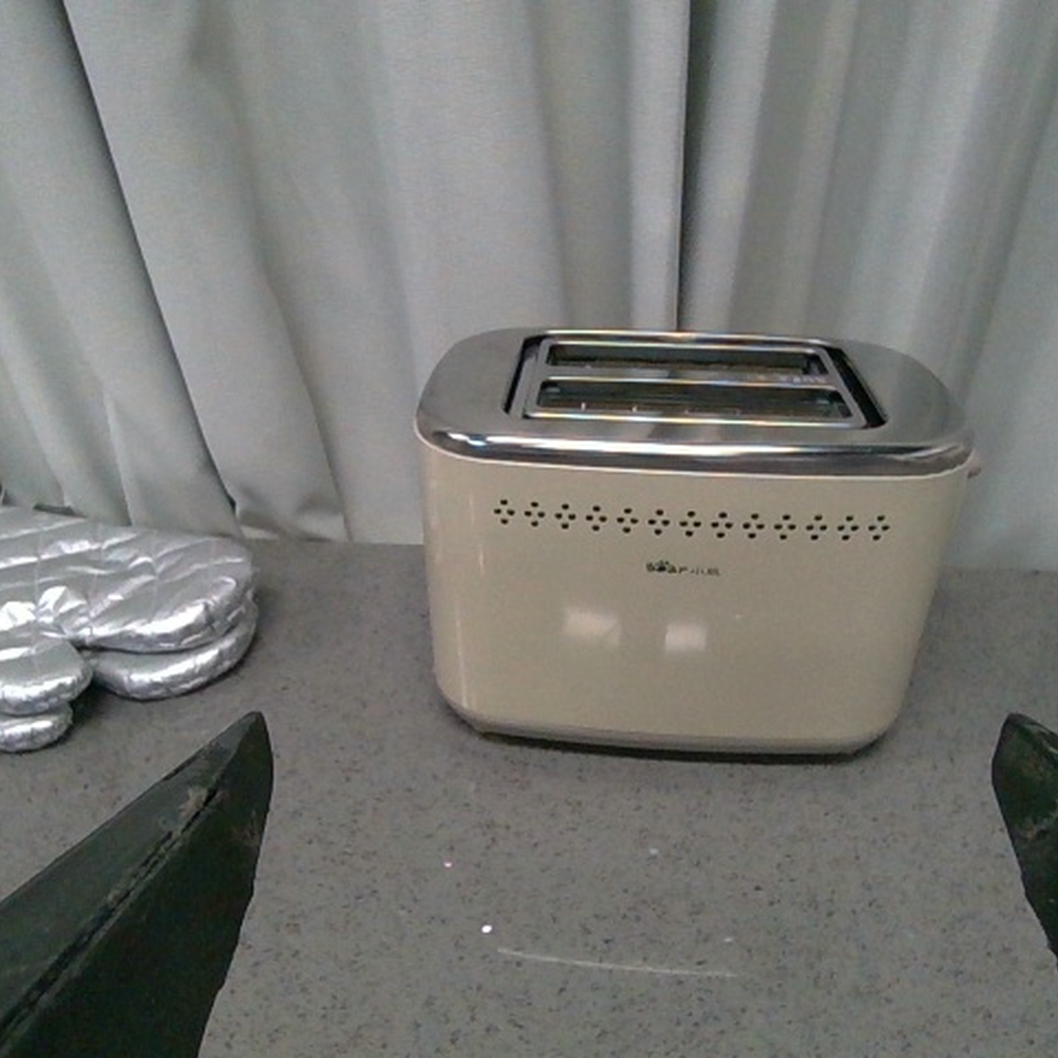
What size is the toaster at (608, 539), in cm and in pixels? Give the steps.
True size ≈ 23.4 cm
Opposite edges: (426, 533), (944, 552)
Size in the image = √((944 - 426)² + (552 - 533)²) = 518 px
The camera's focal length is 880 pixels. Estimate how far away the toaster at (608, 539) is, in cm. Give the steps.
Distance = focal length × true size / size in the image = 880 × 23.4 / 518 = 39.8 cm
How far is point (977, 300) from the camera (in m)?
0.579
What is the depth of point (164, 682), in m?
0.493
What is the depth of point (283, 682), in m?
0.513
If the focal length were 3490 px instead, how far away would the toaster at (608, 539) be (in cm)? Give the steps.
Distance = focal length × true size / size in the image = 3490 × 23.4 / 518 = 157.7 cm
